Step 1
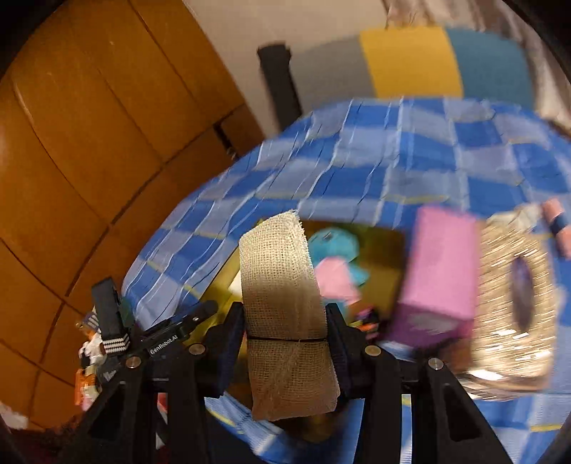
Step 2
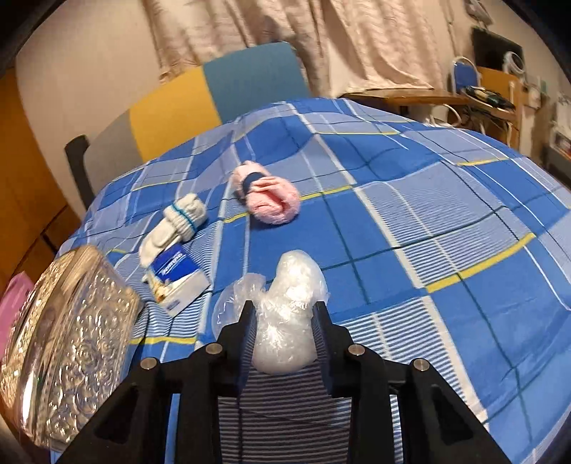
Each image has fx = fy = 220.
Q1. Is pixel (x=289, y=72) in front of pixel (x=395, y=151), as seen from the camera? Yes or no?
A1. no

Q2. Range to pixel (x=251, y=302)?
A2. 110 mm

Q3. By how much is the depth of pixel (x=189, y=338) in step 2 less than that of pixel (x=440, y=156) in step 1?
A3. 251 mm

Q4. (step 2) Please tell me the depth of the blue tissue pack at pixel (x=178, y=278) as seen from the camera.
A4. 175 mm

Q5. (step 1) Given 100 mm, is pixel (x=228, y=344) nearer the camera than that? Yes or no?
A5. yes

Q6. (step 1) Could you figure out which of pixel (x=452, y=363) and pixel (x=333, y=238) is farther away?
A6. pixel (x=333, y=238)

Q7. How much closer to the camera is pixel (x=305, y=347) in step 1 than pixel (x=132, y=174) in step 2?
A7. 475 mm

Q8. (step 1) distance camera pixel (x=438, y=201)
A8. 301 mm

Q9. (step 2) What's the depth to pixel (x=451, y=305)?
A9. 115 mm

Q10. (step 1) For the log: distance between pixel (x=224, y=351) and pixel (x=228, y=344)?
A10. 5 mm

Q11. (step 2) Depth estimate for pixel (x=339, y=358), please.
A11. 72 mm

